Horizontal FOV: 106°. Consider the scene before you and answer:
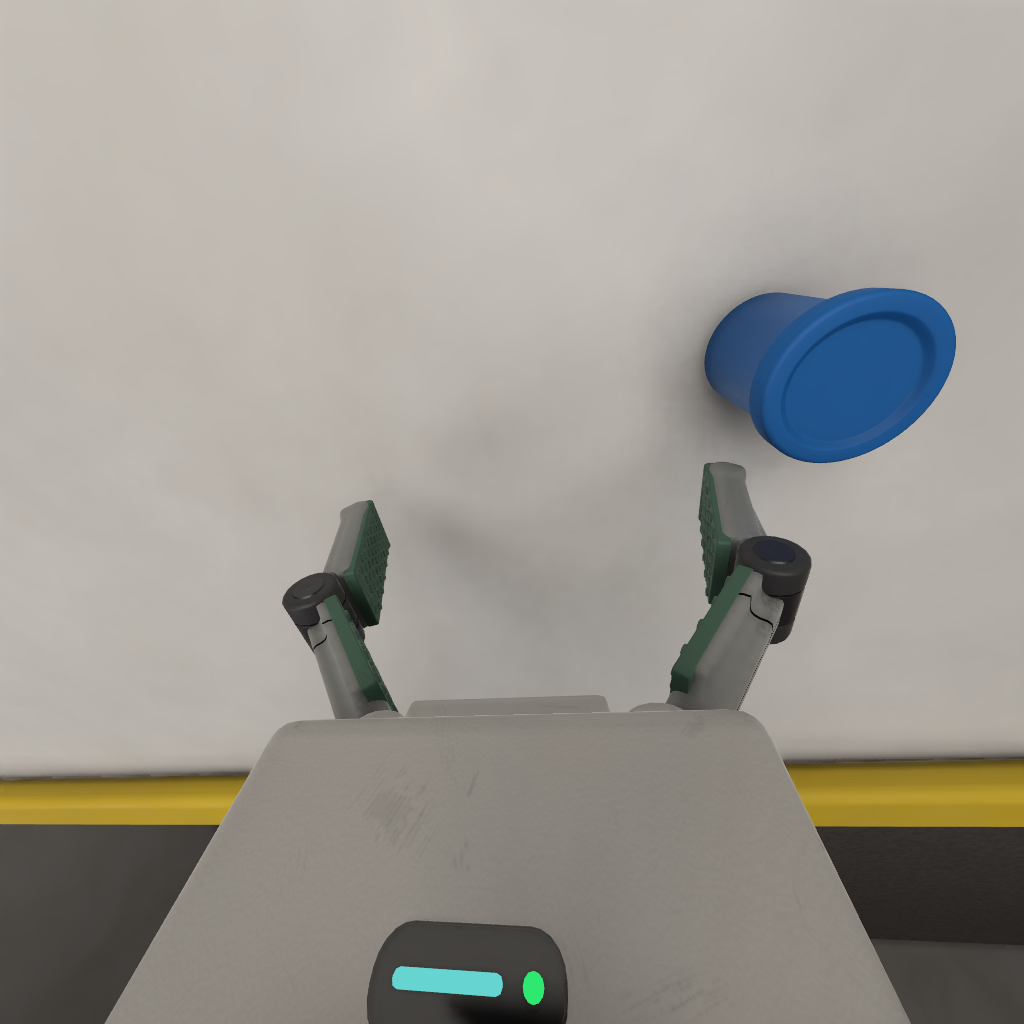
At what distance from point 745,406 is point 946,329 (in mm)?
49

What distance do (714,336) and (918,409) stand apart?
7.0 cm

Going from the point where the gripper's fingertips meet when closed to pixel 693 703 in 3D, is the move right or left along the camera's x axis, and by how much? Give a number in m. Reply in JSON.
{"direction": "right", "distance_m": 0.027}

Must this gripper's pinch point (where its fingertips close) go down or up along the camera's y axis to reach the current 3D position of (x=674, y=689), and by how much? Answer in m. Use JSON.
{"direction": "down", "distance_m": 0.037}

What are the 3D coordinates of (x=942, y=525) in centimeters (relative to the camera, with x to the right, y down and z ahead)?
(22.0, 0.7, 19.8)

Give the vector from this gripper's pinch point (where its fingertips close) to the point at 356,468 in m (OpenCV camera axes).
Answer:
(-0.090, -0.022, 0.045)

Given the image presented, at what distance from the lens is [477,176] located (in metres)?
0.14

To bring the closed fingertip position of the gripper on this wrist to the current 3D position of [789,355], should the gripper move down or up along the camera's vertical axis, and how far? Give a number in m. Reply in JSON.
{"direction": "up", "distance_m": 0.042}

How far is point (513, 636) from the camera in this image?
0.866 feet

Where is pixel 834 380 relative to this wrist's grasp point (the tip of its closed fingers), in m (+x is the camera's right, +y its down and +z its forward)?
(0.084, -0.037, -0.047)

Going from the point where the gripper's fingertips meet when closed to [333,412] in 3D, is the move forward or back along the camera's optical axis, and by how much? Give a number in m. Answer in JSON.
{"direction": "forward", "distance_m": 0.029}

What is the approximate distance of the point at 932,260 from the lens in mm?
141

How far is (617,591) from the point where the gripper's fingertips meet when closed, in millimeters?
108

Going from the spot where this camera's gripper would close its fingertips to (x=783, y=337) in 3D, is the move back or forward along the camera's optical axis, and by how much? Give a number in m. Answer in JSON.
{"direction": "back", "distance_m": 0.048}

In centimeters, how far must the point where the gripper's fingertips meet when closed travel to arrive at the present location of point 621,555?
8.7

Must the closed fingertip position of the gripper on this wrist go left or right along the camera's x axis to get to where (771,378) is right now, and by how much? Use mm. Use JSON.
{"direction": "right", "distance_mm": 66}

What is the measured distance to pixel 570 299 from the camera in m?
0.16

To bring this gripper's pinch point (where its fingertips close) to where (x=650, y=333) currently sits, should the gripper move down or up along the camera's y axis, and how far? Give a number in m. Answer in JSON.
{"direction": "up", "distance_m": 0.073}

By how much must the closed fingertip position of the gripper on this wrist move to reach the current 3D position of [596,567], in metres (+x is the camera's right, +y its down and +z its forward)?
(0.041, 0.034, 0.069)

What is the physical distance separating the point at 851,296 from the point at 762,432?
0.04 meters
